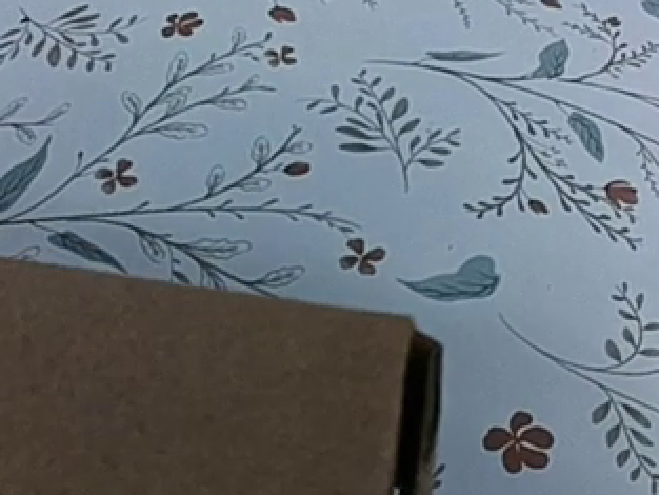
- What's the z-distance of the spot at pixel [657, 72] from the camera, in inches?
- around 10.0 inches
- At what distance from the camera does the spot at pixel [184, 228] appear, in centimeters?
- around 21.0 centimeters
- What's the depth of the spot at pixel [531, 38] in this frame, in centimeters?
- around 26.4 centimeters
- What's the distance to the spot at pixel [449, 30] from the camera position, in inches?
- around 10.5 inches
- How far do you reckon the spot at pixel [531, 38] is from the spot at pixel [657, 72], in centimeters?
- around 5.2 centimeters
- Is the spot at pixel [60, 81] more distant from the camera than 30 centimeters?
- no
